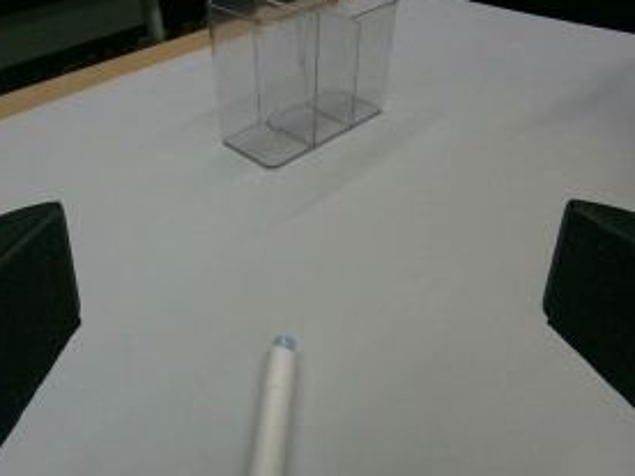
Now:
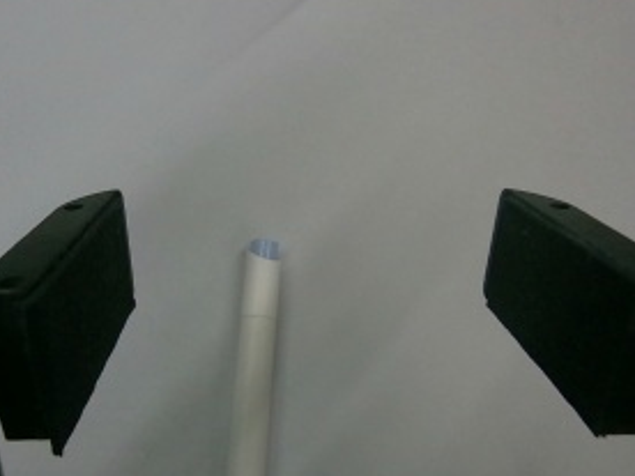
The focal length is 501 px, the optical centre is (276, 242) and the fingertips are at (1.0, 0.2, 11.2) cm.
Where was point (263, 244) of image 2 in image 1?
[283, 339]
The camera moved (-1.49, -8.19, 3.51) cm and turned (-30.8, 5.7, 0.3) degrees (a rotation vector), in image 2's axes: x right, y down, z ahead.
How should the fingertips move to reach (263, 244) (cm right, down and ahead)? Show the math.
Match in image 1: (283, 339)
Lens distortion: small
Without the rotation = (283, 339) rotated by (30.8, -5.7, -0.3) degrees = (231, 61)
Parallax in y = 61 - 244 = -183 px
Pixels from centre = 61 - 242 = -181 px
Depth = (focal length * move down - pixels from centre * move ahead) / parallax = (501 * (-8.19) - (-181) * 3.51) / (-183) = (-4103.19 - (-635.31)) / (-183) = -3467.88 / (-183) = 19.0 cm
Right of the camera = (x - centre x) * depth / focal length = (263 - 276) * 19.0 / 501 = -0.5 cm
Down from the camera = (y - centre y) * depth / focal length = (244 - 242) * 19.0 / 501 = 0.1 cm
From the fingertips = (right, down, depth) - fingertips = (-0.5, 0.1, 19.0) - (1.0, 0.2, 11.2) = (-1.5, -0.1, 7.8) cm
Between the fingers? no
